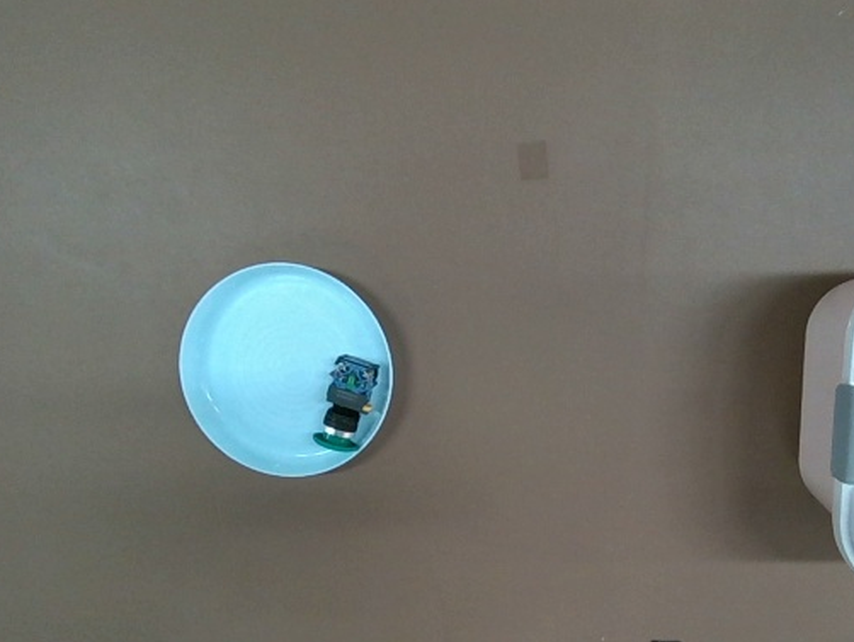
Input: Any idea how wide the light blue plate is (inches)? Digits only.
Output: 7.3
